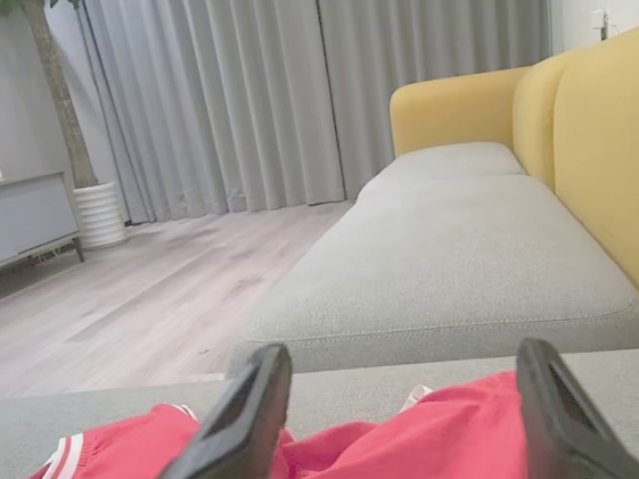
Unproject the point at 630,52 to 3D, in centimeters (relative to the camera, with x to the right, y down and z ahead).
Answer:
(48.9, -29.7, 86.8)

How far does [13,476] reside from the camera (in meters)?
0.42

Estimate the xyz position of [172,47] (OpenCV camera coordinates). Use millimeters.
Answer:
(-948, -1252, 4049)

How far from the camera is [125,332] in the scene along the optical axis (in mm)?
1945

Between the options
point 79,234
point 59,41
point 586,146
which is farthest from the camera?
point 59,41

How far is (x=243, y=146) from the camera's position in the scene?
13.497 feet

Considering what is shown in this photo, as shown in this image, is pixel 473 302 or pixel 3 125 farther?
pixel 3 125

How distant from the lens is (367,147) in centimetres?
393.5

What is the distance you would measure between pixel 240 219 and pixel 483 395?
144.88 inches

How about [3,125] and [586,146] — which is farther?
[3,125]

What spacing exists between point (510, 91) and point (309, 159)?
1.64 m

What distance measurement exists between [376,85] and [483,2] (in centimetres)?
82.7

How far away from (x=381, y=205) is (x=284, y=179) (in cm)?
277.8

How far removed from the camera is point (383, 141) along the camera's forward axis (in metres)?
3.90

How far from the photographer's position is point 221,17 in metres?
3.93

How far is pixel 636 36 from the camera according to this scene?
913 mm

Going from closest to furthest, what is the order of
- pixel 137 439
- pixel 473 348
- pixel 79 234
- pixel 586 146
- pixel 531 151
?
pixel 137 439
pixel 473 348
pixel 586 146
pixel 531 151
pixel 79 234

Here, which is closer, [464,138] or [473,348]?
[473,348]

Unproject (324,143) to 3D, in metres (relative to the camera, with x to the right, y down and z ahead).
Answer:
(0.041, -0.645, 3.993)

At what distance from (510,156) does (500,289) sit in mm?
1626

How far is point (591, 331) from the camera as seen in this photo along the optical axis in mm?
623

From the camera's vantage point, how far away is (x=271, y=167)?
13.473 feet

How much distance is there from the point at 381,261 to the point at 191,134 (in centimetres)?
351.3
